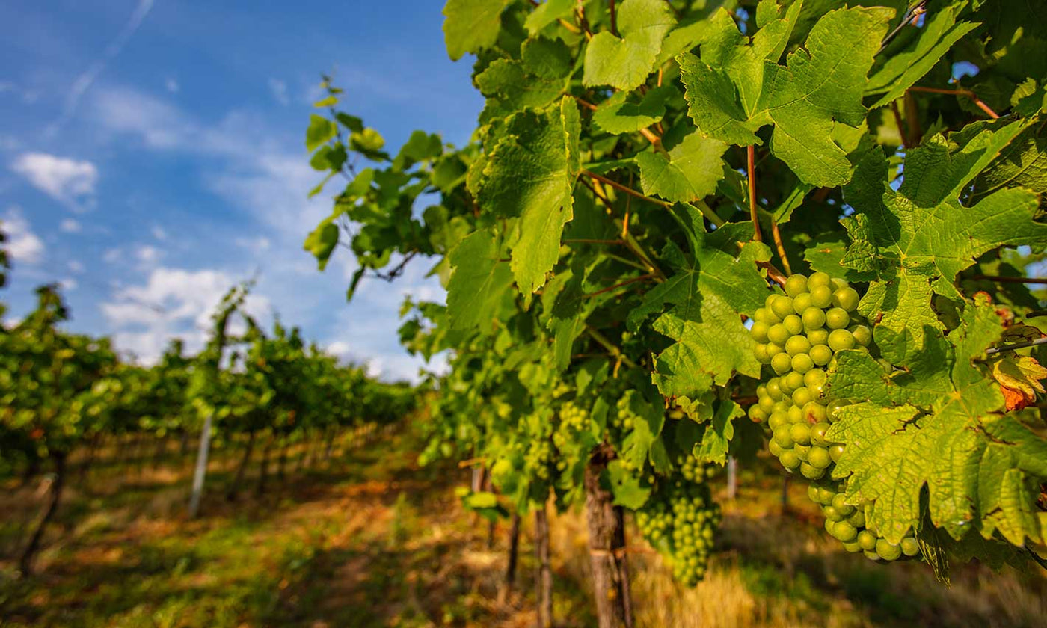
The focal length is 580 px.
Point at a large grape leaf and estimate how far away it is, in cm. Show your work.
Location: (533, 185)
Endpoints: (525, 294), (541, 110)
Span in the image = sqrt((541 - 525)^2 + (294 - 110)^2) = 185 px
Physical span: about 12.8 cm
Depth = focal length * physical span / span in the image = 580 * 12.8 / 185 = 40.1 cm
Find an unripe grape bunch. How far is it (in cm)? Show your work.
Location: (808, 398)
Endpoints: (790, 276), (849, 551)
Span in the image = sqrt((849 - 790)^2 + (551 - 276)^2) = 281 px
Physical span: about 16.1 cm
Depth = focal length * physical span / span in the image = 580 * 16.1 / 281 = 33.2 cm
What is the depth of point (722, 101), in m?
0.338
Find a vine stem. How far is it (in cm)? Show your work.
Location: (753, 191)
Endpoints: (750, 144), (757, 241)
Span in the image = sqrt((757 - 750)^2 + (241 - 144)^2) = 97 px
Physical span: about 5.7 cm
Depth = focal length * physical span / span in the image = 580 * 5.7 / 97 = 34.1 cm
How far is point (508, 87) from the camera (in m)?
0.506
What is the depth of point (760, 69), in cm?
33.5
